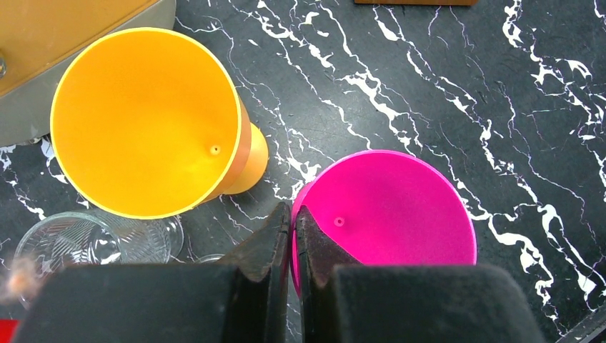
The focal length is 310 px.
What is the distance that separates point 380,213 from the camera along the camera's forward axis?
0.189m

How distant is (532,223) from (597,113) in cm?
12.8

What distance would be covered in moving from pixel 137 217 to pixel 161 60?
0.076 metres

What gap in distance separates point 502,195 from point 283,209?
264 mm

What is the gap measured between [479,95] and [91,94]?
0.322 metres

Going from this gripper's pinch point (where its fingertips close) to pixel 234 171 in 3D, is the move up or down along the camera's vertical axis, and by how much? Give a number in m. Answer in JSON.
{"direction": "up", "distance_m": 0.019}

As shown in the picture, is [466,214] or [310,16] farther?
[310,16]

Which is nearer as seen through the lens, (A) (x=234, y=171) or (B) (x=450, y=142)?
(A) (x=234, y=171)

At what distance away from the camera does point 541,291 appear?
0.297 meters

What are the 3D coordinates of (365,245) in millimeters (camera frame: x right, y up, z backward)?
(45, -47, -204)

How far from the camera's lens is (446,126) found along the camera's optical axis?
0.302 m

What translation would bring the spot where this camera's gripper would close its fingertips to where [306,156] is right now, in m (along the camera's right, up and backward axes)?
(0.012, 0.035, -0.149)

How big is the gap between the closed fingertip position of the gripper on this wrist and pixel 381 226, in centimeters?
7.1

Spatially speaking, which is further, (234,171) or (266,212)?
(266,212)

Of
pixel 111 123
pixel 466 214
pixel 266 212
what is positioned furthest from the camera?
pixel 266 212

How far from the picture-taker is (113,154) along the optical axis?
160 mm

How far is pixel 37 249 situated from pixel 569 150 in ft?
1.476

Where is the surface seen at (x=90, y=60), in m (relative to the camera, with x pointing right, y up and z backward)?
(-0.091, 0.050, -0.134)

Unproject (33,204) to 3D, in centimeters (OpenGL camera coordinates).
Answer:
(-25.2, -2.9, -29.2)

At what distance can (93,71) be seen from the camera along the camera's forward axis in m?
0.138

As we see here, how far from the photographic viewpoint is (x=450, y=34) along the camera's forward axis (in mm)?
305

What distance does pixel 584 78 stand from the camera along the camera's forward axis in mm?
305

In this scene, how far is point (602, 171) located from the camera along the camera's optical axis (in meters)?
0.302

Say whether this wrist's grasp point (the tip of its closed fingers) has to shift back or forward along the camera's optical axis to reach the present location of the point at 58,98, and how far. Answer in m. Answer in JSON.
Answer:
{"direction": "back", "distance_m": 0.018}

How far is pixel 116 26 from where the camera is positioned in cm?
20.3

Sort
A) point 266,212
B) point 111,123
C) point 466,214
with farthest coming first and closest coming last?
point 266,212
point 111,123
point 466,214

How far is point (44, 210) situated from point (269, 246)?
12.11 inches
